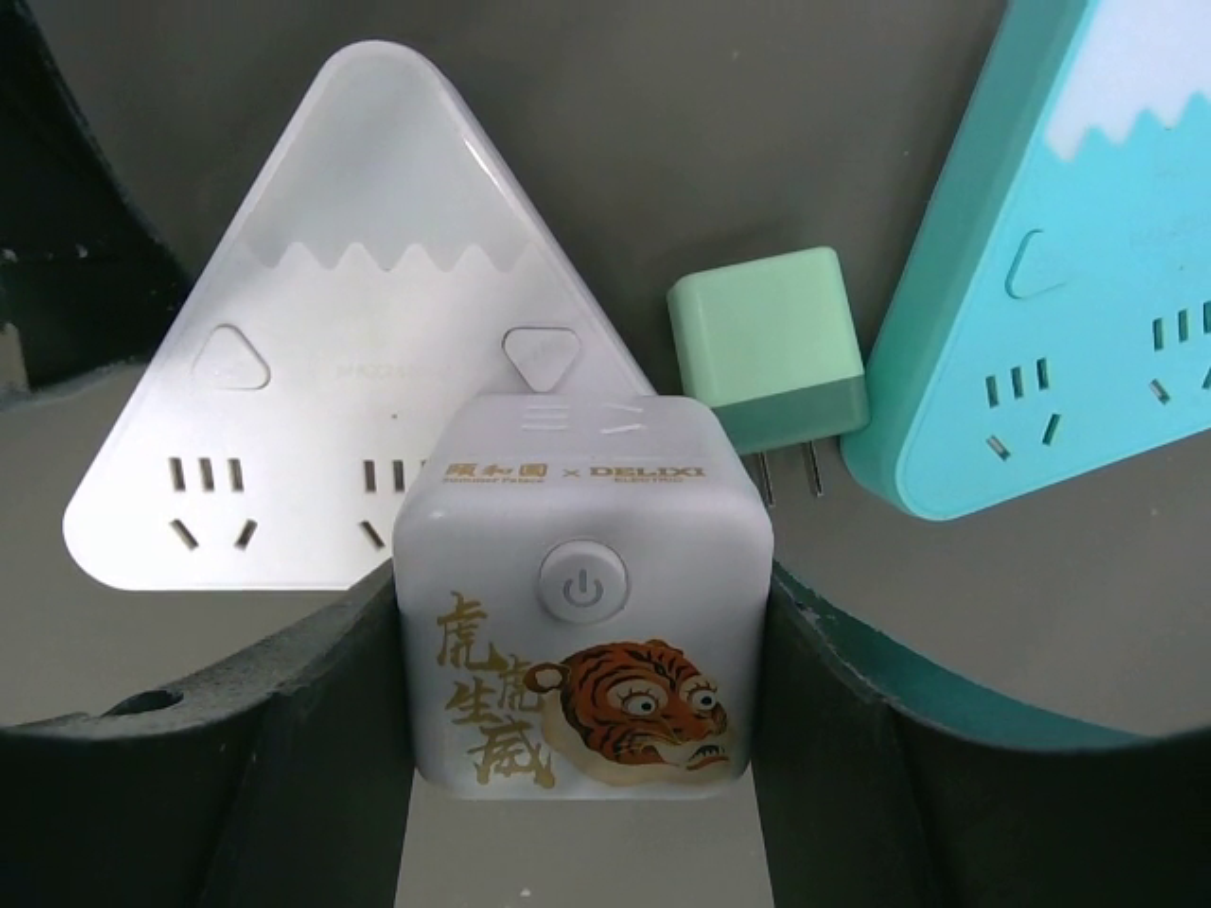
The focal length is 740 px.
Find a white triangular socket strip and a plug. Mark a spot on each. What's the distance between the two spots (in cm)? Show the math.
White triangular socket strip: pixel (375, 269), depth: about 15.4 cm
Plug: pixel (763, 330), depth: about 17.0 cm
Difference across the image: about 8.5 cm
Depth difference = 17.0 - 15.4 = 1.6 cm
Total distance = sqrt(difference across the image^2 + depth difference^2) = sqrt(8.5^2 + 1.6^2) = 8.6 cm
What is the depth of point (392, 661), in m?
0.111
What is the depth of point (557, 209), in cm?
18.9
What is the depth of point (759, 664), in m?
0.118
